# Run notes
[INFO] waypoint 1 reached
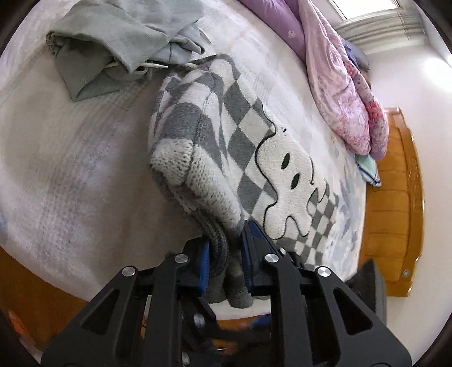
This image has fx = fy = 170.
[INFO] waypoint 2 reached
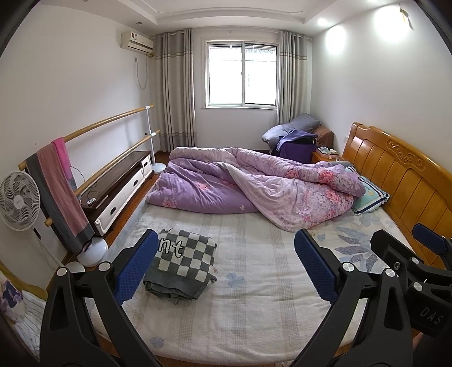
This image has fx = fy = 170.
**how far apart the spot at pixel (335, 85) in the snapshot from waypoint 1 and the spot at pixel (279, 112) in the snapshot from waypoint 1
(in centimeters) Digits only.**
45.8

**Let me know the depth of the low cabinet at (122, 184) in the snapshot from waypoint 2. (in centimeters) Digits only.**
174.7

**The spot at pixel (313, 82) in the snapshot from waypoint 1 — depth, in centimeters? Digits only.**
52.0

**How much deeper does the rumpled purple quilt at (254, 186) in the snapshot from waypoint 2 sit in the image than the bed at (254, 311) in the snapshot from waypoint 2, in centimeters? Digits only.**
56.7

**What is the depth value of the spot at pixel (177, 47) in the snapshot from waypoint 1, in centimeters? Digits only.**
18.6

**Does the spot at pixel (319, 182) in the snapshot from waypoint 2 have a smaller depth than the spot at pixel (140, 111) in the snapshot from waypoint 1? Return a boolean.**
false

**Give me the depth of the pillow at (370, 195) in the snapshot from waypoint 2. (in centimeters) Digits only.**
104.3

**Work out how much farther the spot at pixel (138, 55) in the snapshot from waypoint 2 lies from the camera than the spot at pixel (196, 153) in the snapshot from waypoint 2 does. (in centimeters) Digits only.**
48.1

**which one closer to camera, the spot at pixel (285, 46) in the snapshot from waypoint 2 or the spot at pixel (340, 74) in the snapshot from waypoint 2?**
spot at pixel (340, 74) in the snapshot from waypoint 2

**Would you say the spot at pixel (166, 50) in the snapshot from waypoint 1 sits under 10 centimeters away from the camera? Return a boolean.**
false

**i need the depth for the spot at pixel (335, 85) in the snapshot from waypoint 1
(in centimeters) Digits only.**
54.6

